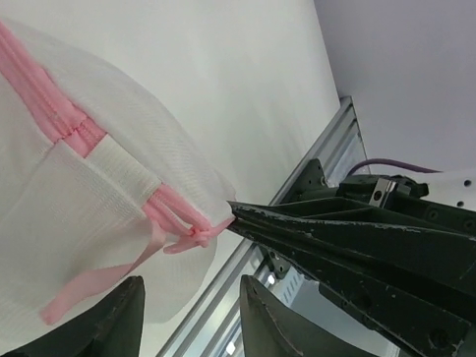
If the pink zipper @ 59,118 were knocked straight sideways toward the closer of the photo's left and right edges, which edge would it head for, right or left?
left

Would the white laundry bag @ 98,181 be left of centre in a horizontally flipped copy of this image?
no

